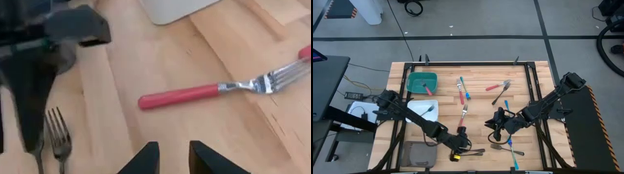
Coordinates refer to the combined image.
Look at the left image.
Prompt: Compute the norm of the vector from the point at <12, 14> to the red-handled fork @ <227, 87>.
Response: 22.2 cm

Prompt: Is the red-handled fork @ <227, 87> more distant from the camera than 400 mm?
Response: nope

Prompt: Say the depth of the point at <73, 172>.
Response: 29.6 cm

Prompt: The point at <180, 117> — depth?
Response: 30.4 cm

